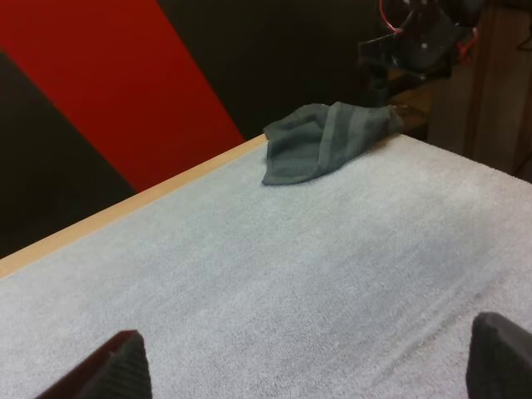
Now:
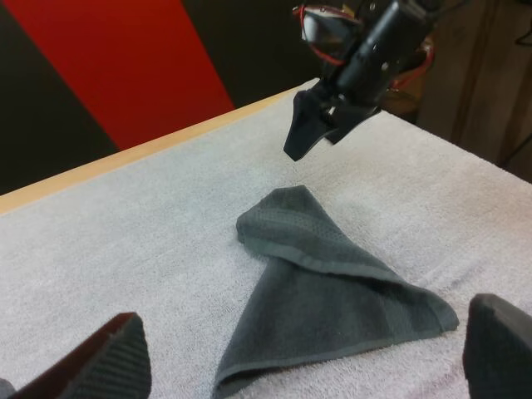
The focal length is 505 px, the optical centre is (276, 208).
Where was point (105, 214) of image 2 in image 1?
[125, 256]
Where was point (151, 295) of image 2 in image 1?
[175, 333]
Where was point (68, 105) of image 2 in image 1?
[84, 153]
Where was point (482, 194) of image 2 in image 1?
[497, 203]
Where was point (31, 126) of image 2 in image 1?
[50, 177]
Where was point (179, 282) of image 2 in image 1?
[202, 318]
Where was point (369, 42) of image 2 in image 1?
moved
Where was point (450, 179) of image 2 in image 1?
[463, 191]
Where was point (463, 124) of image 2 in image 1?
[474, 133]
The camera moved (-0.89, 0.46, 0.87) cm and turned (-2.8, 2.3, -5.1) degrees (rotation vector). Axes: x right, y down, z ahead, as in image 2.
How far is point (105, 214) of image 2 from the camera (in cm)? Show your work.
Match in image 1: (125, 256)
Lens distortion: small
With the camera's turn undone = (125, 256) rotated by (2.8, -2.3, 5.1) degrees = (100, 217)
Disparity in x = 100 - 105 = -5 px, too small to triangulate
Depth by eye ~ 66.3 cm
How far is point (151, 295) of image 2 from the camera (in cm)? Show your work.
Match in image 1: (175, 333)
Lens distortion: small
With the camera's turn undone = (175, 333) rotated by (2.8, -2.3, 5.1) degrees = (145, 298)
Disparity in x = 145 - 151 = -6 px, too small to triangulate
Depth by eye ~ 55.5 cm
